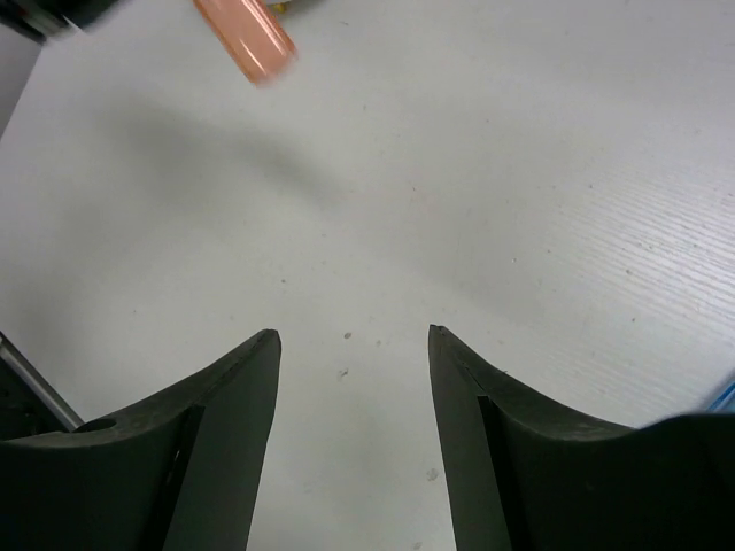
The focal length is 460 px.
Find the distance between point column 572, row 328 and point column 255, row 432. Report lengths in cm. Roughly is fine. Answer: ~21 cm
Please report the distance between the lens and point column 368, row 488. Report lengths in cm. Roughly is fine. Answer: ~30 cm
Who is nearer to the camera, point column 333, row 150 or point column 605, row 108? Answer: point column 605, row 108
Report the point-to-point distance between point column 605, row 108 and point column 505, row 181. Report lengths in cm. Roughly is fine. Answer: ~7 cm
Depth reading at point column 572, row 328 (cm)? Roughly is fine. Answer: ~27 cm
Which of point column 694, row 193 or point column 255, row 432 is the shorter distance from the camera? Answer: point column 255, row 432
